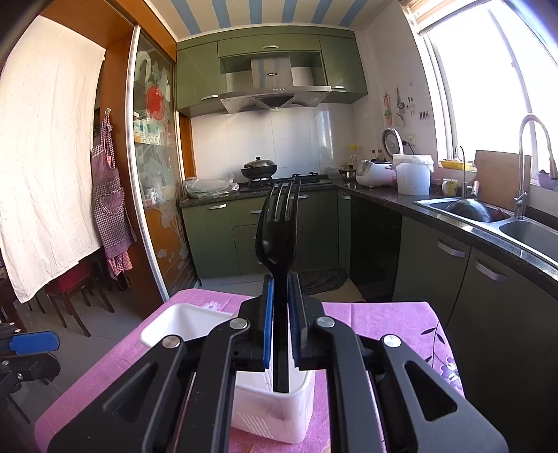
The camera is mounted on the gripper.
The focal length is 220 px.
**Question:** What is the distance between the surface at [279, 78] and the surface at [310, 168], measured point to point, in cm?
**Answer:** 97.8 centimetres

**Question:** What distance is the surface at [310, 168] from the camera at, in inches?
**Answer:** 84.5 inches

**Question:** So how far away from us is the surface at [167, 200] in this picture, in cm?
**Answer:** 145.4 centimetres

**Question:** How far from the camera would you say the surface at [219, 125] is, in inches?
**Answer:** 77.3 inches

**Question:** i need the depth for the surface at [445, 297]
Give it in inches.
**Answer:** 21.5 inches

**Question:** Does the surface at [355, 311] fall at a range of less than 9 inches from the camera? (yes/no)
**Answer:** no

